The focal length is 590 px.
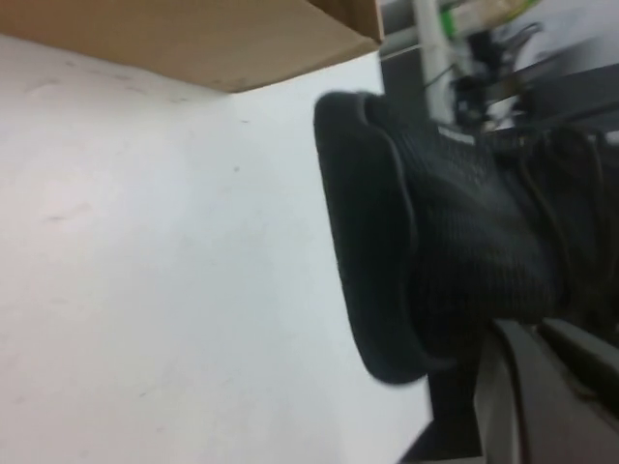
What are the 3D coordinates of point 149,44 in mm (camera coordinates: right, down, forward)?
(-87, -111, 328)

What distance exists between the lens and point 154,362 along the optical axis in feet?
1.132

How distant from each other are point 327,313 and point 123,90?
0.959ft

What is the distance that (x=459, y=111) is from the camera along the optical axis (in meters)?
1.411

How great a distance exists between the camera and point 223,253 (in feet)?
1.388

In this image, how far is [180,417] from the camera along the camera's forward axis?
0.358 meters

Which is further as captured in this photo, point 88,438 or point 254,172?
point 254,172

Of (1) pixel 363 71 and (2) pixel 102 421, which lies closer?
(2) pixel 102 421

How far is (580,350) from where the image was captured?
96 millimetres

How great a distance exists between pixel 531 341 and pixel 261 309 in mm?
367

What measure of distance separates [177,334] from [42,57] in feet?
0.570

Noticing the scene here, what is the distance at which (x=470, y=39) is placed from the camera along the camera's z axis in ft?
4.879

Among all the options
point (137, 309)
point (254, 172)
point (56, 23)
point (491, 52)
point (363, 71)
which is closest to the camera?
point (56, 23)

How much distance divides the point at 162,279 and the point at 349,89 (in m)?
0.431

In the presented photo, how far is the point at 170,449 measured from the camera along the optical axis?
1.138ft

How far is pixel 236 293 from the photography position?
1.410 ft

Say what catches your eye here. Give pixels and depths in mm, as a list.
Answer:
- cardboard box [242, 43]: 347 mm

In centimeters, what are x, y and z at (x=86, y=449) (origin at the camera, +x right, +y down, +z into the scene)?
(-10.9, 10.2, 29.4)
